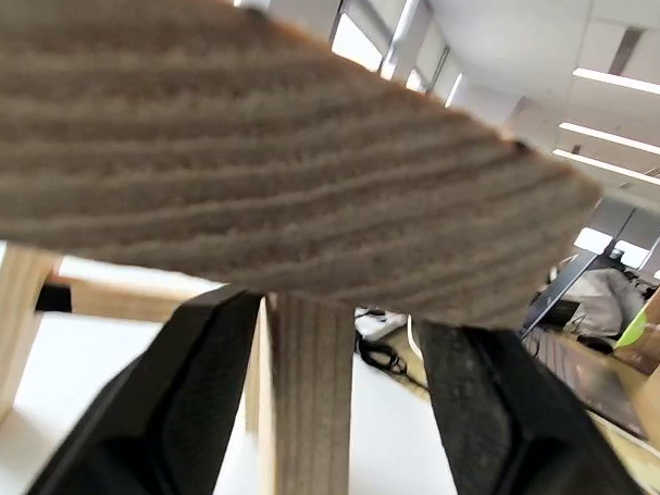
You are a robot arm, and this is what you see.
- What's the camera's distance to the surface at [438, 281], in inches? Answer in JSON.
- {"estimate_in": 2.5}
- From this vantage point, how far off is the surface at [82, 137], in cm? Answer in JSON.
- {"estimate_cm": 5.3}
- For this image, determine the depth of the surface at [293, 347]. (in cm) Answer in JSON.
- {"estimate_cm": 8.3}
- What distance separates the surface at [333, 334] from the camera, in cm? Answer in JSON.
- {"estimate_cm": 8.3}
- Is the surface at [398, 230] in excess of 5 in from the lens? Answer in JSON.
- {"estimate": false}
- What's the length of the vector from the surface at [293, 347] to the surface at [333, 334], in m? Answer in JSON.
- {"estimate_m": 0.011}
